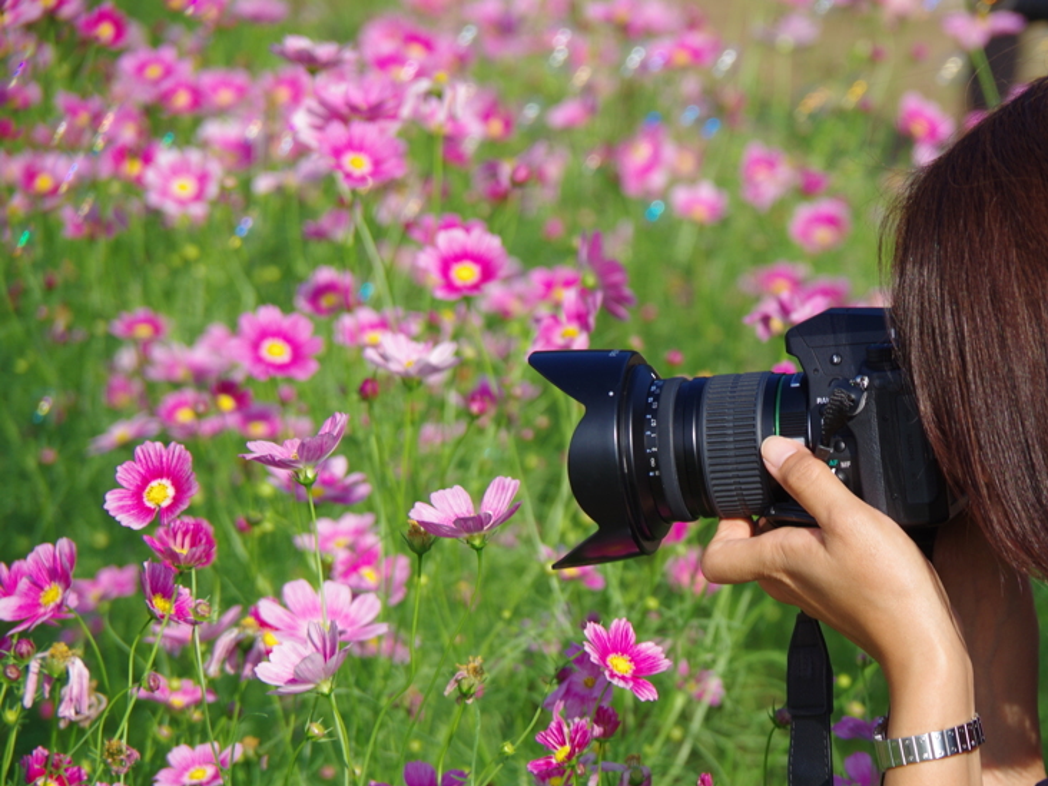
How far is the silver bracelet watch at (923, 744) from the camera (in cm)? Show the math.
Opposite edges: (874, 747), (981, 721)
True size ≈ 5.0 cm
Size in the image = sqrt((981 - 874)^2 + (747 - 721)^2) = 110 px
Focal length ≈ 8200 px
Depth = focal length * true size / size in the image = 8200 * 5.0 / 110 = 372.7 cm
